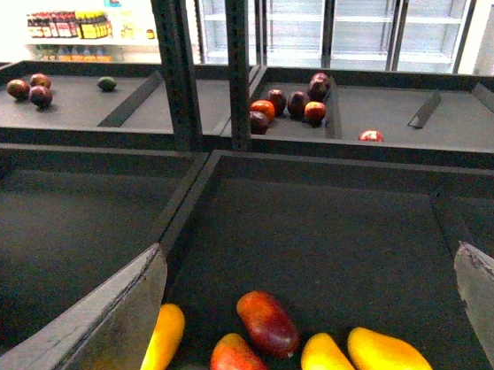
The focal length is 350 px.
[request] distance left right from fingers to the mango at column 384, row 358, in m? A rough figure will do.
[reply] right 0.14 metres
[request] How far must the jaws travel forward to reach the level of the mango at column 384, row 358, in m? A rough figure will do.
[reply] 0.20 metres
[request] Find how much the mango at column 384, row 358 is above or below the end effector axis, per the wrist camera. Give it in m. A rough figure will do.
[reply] down 0.37 metres
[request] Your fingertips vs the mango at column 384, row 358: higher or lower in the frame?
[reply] higher
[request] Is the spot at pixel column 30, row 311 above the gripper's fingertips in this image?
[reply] no
